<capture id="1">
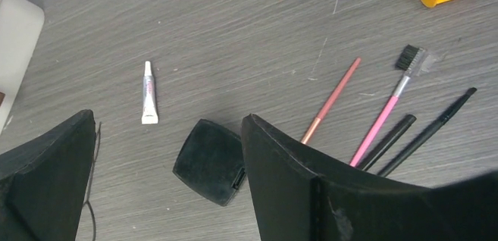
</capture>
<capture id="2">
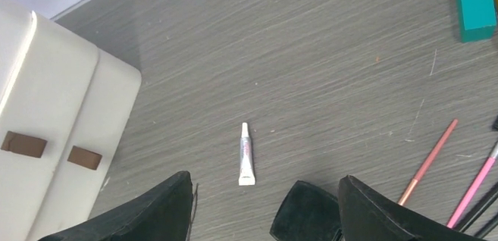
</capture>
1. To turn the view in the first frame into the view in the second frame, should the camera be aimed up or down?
Up.
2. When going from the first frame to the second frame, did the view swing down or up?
Up.
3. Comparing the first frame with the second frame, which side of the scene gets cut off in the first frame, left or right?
Left.
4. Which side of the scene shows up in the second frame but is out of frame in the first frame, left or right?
Left.
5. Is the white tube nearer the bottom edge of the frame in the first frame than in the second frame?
No.
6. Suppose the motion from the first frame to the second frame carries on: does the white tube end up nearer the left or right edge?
Right.
